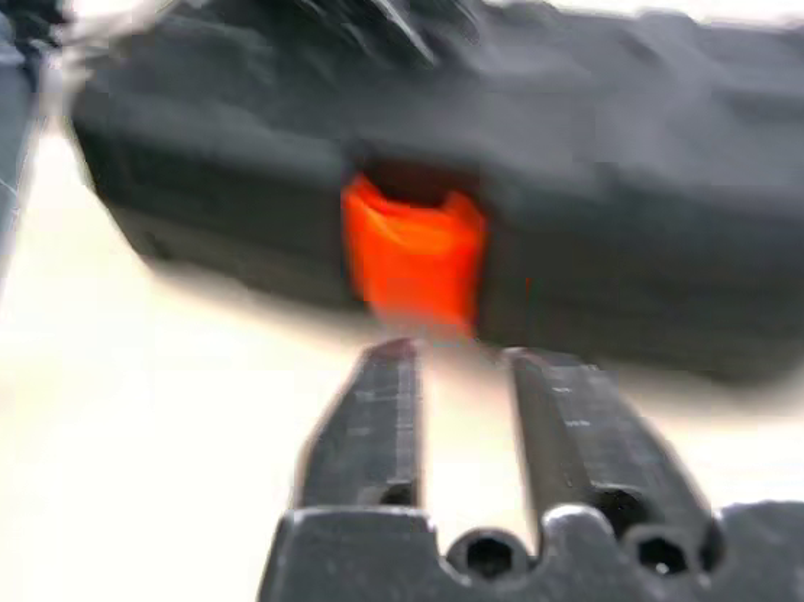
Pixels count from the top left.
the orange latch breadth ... 4 centimeters
